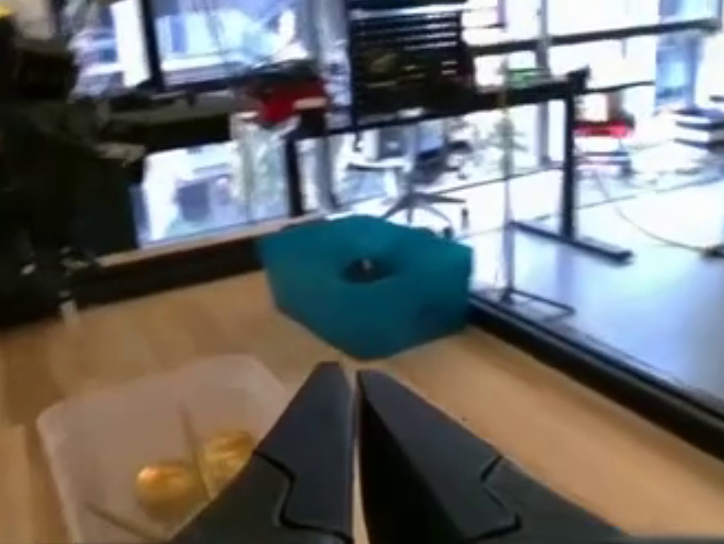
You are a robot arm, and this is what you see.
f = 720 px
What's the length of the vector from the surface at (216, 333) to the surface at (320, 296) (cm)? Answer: 12
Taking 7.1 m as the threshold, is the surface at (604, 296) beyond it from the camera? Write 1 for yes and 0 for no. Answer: 0
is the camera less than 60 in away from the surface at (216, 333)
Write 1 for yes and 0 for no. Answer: 1
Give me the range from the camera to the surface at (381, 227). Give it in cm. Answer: 71
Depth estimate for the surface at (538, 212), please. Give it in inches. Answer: 153
